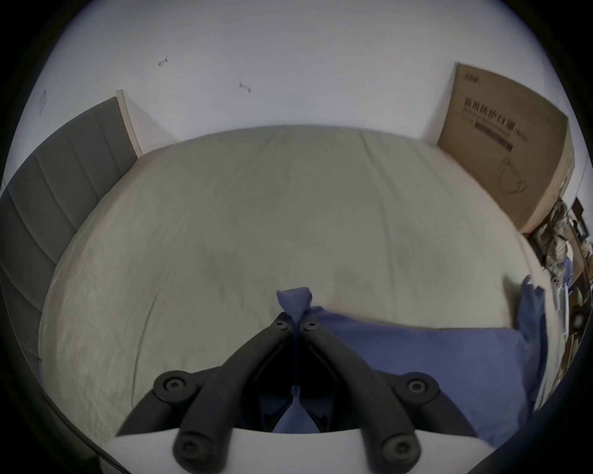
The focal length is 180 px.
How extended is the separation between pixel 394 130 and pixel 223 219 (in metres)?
0.80

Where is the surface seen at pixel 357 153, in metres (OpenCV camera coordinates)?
(0.156, -0.219, 0.405)

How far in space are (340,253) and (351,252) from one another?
0.049ft

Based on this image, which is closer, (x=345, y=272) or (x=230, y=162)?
(x=345, y=272)

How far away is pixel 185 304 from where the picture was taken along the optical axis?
0.16 meters

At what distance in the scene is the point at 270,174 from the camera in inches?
12.77

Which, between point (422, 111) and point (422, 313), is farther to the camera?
point (422, 111)

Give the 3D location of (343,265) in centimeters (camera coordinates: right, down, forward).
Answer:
(5.3, 3.2, 19.5)

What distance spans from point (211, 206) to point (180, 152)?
16.56 inches

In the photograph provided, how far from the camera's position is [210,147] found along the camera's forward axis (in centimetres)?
45.8

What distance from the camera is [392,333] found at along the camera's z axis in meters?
0.14

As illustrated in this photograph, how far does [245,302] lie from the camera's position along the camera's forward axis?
0.545ft

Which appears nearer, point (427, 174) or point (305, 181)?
point (305, 181)

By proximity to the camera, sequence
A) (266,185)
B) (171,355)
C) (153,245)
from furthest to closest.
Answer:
(266,185) > (153,245) > (171,355)

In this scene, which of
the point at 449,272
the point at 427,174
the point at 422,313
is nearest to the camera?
the point at 422,313

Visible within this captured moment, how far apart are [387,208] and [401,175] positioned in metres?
0.16

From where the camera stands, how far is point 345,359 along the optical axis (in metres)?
0.06

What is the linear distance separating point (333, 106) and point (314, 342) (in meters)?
0.75

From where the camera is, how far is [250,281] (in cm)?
18.2

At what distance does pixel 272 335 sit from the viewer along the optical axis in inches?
3.19

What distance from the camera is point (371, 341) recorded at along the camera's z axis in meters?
0.14

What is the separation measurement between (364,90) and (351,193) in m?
0.57

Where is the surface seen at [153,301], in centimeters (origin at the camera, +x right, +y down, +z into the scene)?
(-17.3, 7.8, 15.6)
